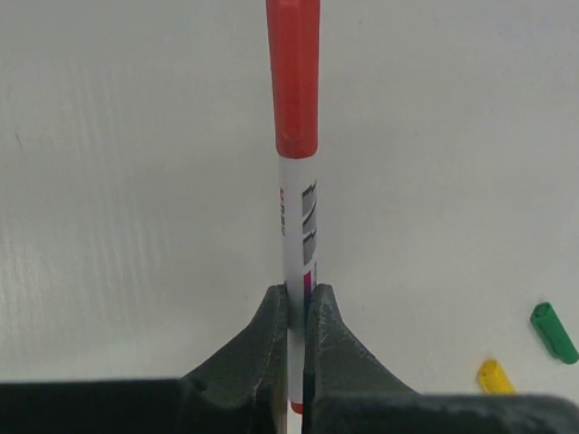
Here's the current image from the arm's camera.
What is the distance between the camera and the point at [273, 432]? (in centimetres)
Maybe 7.1 centimetres.
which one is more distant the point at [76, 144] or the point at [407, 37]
The point at [407, 37] is further.
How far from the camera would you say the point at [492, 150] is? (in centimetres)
It's about 25.7 centimetres away.
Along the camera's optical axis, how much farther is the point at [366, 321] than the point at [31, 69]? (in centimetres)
Approximately 4.4 centimetres.
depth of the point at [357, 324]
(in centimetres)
Close to 22.6 centimetres.
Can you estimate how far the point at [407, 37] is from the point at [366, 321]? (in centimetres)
Close to 15.0 centimetres.
